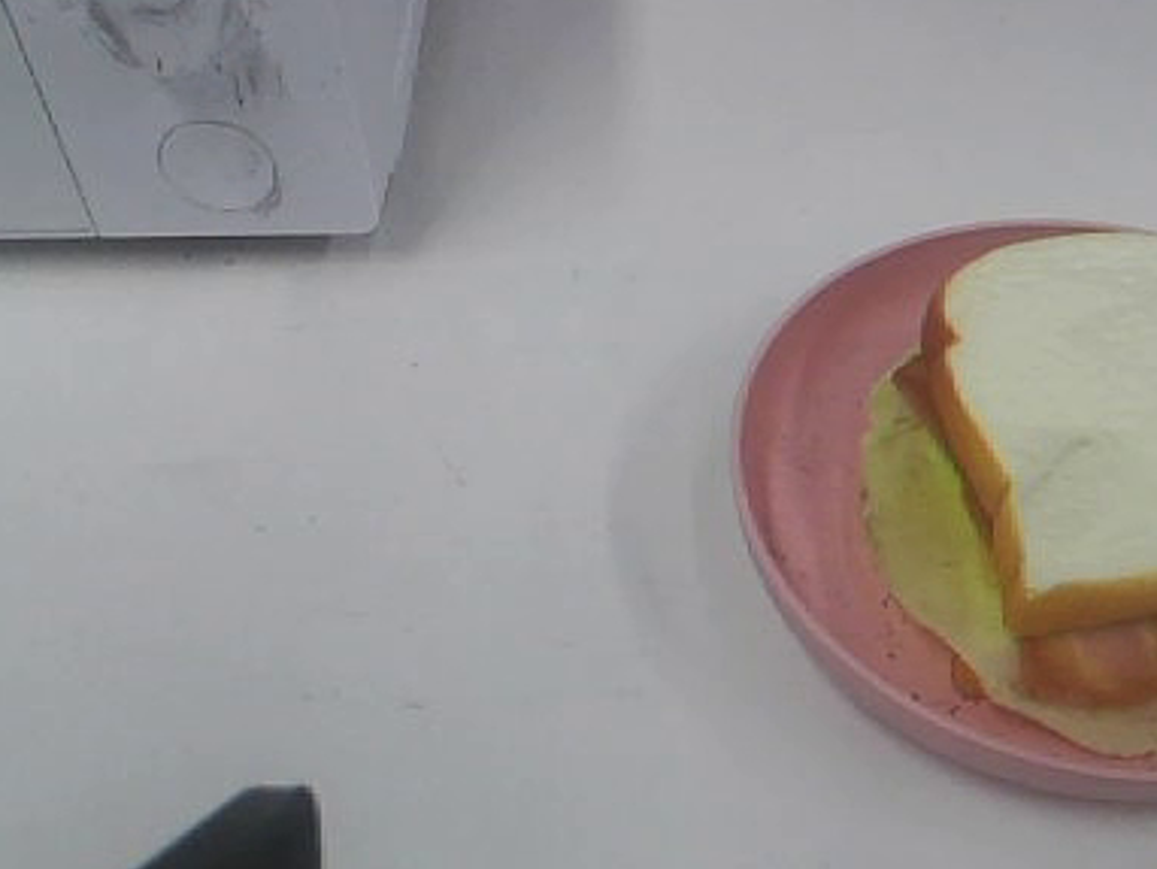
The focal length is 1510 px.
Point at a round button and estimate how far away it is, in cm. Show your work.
Location: (222, 168)
Opposite edges: (159, 166), (274, 166)
Size in pixels = 274 - 159 = 115 px
Real size ≈ 3.6 cm
Depth = focal length * real size / size in pixels = 1510 * 3.6 / 115 = 47.3 cm
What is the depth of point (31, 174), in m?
0.484
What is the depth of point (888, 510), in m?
0.439
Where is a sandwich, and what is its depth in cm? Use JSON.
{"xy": [1125, 501], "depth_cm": 39.8}
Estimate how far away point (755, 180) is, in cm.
56.1
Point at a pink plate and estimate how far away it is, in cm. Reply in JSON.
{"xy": [801, 410], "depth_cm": 46.7}
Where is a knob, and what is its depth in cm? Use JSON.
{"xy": [162, 1], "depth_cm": 42.1}
